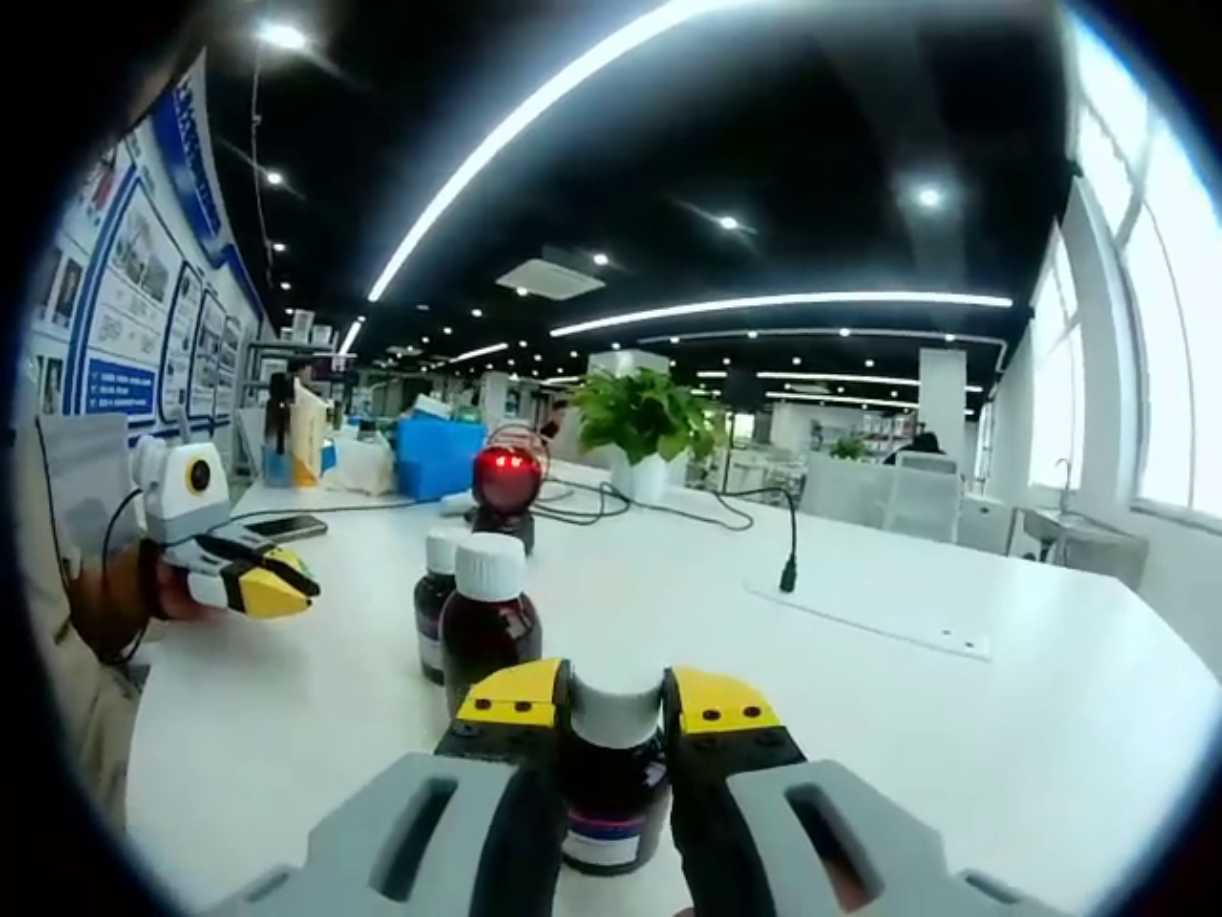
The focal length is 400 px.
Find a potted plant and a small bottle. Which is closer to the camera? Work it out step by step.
Potted plant: pixel (642, 415), depth ≈ 86.5 cm
Small bottle: pixel (489, 621), depth ≈ 15.3 cm
Comparison: 15.3 < 86.5
Answer: small bottle
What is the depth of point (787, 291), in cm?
372.1
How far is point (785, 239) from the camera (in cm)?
290.0
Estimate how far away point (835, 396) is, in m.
4.636
